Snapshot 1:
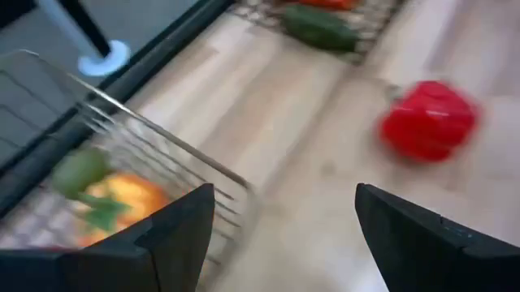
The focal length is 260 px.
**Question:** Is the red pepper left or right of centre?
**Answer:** right

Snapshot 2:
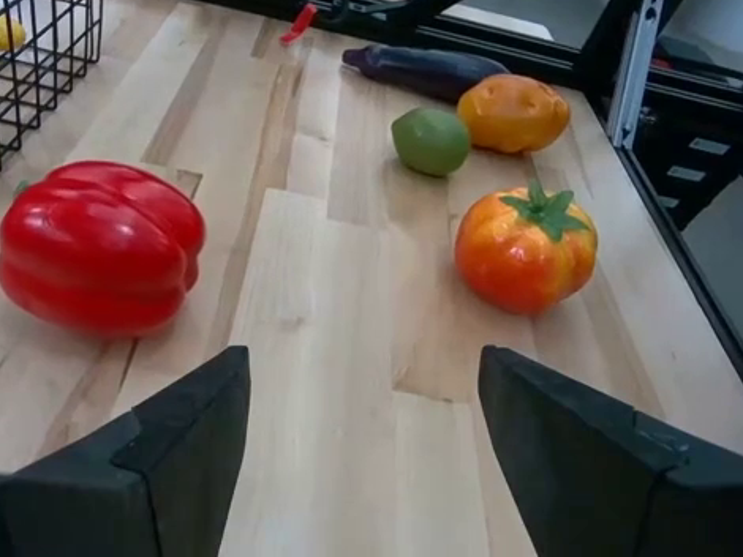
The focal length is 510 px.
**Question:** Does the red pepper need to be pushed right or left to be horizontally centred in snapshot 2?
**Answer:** right

